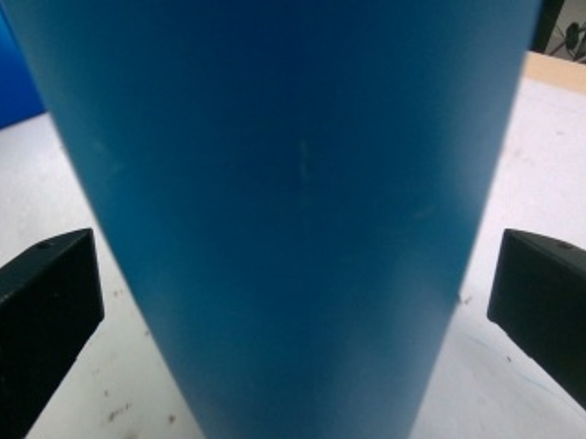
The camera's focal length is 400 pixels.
| the surface at <17, 324> depth (inches) | 2.4 |
| distance camera to the surface at <552, 293> (inches) | 3.3 |
| camera range to the surface at <54, 280> (inches) | 2.9 |
| camera range to the surface at <79, 271> (inches) | 3.2 |
| estimated depth of the surface at <132, 364> (inches) | 5.7 |
| the surface at <86, 288> to the surface at <54, 280> straight line (inches) | 0.5 |
| the surface at <541, 154> z distance from camera (inches) | 8.9 |
